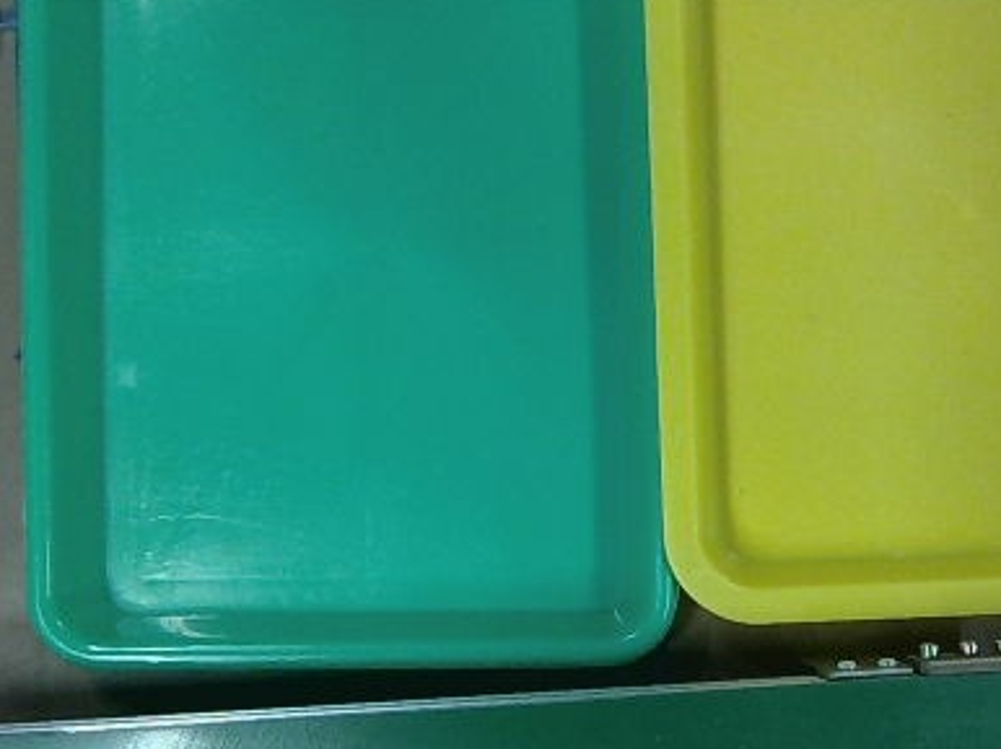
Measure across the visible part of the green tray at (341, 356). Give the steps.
Real size ≈ 24.4 cm
Edge pixels: (27, 307), (650, 296)
Apparent size = √((650 − 27)² + (307 − 296)²) = 623 px
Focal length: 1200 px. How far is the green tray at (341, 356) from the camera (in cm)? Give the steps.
Depth = focal length × real size ÷ apparent size = 1200 × 24.4 ÷ 623 = 47.0 cm
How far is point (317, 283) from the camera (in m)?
0.491
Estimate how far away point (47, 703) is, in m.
0.494
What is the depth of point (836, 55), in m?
0.497
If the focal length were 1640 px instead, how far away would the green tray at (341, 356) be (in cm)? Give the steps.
Depth = focal length × real size ÷ apparent size = 1640 × 24.4 ÷ 623 = 64.2 cm
